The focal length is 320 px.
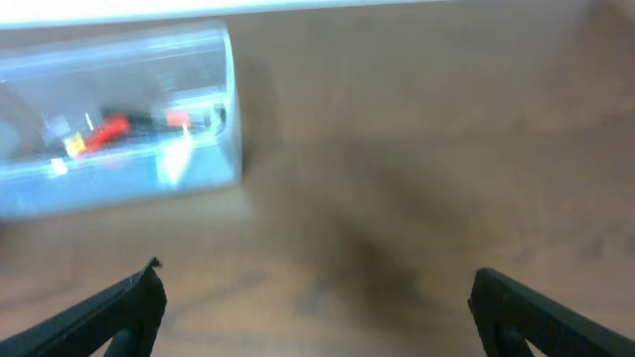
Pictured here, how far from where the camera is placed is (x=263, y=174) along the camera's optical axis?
0.40 m

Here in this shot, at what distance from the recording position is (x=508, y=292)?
0.08 metres

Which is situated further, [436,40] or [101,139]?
[436,40]

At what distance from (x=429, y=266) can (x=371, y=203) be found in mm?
90

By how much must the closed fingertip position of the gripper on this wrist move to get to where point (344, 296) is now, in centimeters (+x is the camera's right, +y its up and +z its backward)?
(3.0, -8.2, -22.0)

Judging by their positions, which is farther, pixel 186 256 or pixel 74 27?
pixel 74 27

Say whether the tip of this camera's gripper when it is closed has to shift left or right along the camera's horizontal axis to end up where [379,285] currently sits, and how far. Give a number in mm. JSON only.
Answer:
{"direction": "right", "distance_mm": 65}

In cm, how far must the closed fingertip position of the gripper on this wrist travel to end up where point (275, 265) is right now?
25.1

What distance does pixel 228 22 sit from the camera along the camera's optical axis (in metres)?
0.59

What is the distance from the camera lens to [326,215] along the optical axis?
364 millimetres

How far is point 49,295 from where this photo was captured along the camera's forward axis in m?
0.33

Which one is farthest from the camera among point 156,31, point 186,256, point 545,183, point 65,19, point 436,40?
point 65,19

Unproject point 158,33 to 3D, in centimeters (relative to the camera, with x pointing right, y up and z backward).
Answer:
(-28.6, 26.3, -58.4)

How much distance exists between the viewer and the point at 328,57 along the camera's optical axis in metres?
0.52

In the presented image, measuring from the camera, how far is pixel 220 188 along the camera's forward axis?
391 mm

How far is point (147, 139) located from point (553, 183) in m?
0.50

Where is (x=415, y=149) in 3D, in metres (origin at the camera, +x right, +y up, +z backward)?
(0.128, 0.035, -0.409)

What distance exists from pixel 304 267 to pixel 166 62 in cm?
31.5

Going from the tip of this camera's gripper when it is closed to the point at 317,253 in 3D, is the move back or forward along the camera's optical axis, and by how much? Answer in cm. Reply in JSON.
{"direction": "forward", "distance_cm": 24.5}

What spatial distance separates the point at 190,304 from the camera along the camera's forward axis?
1.040 ft

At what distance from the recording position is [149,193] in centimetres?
38.6

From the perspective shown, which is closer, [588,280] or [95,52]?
[588,280]

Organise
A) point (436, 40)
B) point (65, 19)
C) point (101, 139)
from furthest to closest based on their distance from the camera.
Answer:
point (65, 19)
point (436, 40)
point (101, 139)

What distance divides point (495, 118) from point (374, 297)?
0.967 feet

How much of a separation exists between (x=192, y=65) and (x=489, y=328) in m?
0.45

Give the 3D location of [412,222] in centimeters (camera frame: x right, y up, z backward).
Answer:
(10.7, -5.0, -35.4)

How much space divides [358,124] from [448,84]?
0.16 metres
